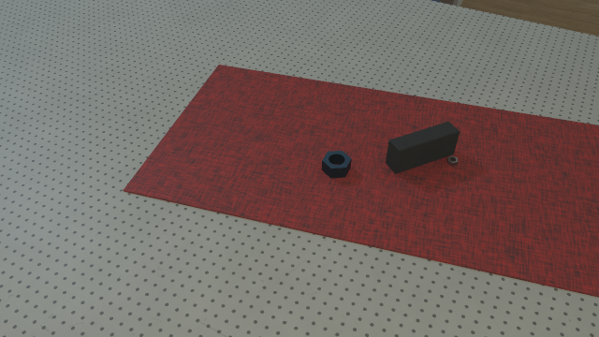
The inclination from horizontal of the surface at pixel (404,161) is 90 deg.
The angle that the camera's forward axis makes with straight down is 47 deg.
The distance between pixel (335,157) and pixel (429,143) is 9.3 centimeters.
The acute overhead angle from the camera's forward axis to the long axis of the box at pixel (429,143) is 65 deg.
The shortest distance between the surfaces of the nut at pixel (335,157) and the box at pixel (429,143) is 3.7 centimeters.
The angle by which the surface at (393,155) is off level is 89 deg.
